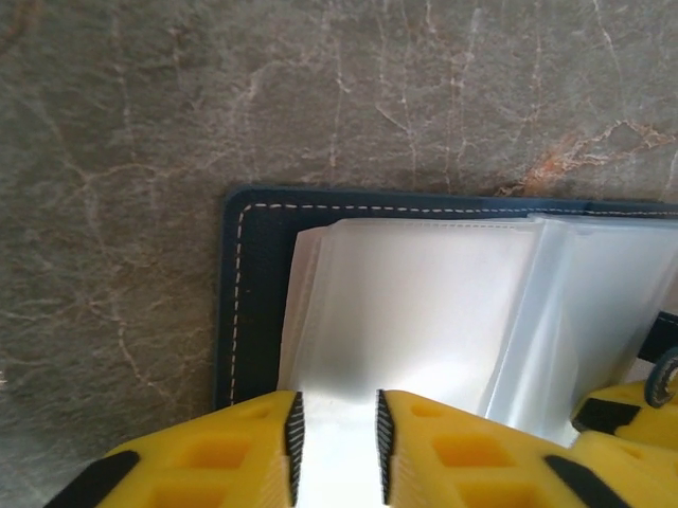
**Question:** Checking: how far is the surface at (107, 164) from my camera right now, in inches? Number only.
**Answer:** 2.6

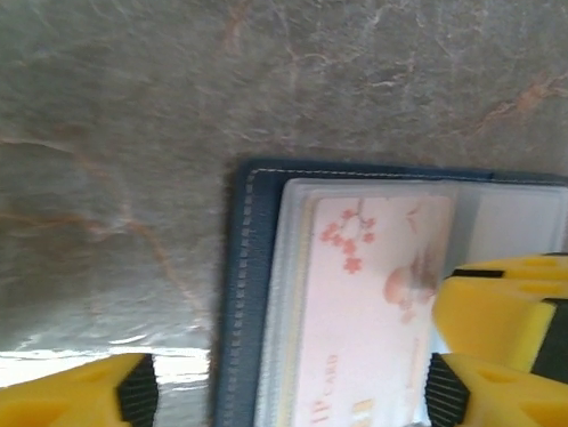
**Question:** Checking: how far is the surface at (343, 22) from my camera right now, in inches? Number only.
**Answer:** 5.0

